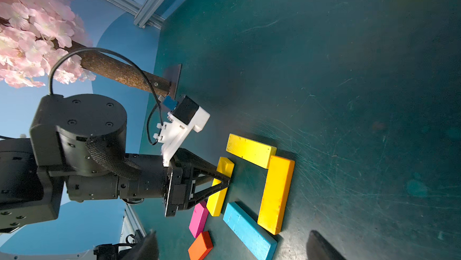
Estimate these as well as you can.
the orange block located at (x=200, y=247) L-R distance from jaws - left by 0.05 meters
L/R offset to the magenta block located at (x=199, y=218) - left by 0.06 meters
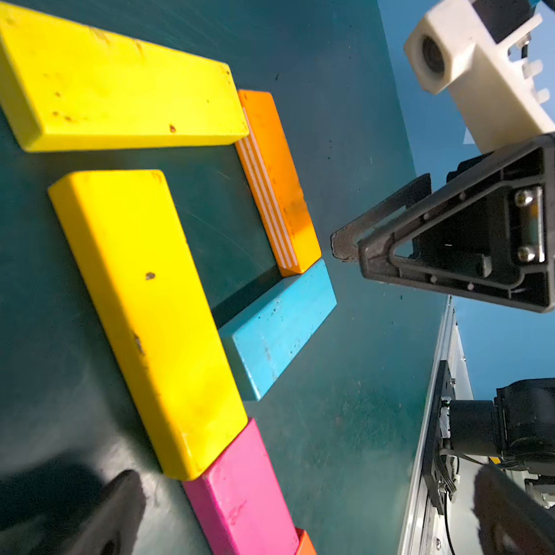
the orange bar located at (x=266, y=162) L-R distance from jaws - left by 0.02 meters
